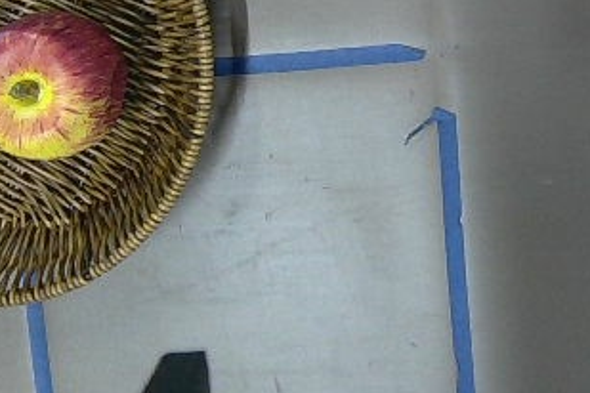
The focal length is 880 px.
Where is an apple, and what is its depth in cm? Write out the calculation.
Position in the image: (46, 79)
Edges: (17, 20), (82, 149)
Apparent size = √((82 - 17)² + (149 - 20)²) = 144 px
True size ≈ 6.7 cm
Distance = focal length · true size / apparent size = 880 · 6.7 / 144 = 40.9 cm
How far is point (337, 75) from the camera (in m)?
0.465
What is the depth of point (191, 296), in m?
0.483
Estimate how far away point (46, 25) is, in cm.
41.4
